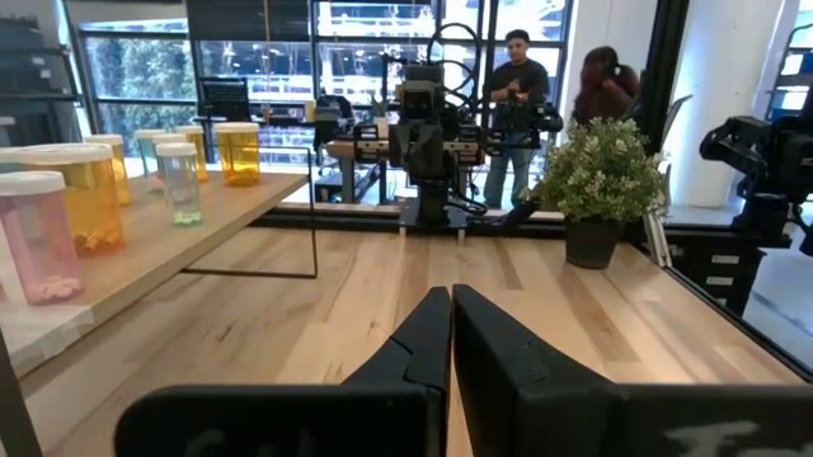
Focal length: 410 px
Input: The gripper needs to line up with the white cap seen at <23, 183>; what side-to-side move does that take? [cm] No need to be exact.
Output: left 19 cm
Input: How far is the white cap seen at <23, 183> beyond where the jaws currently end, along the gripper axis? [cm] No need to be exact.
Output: 9 cm
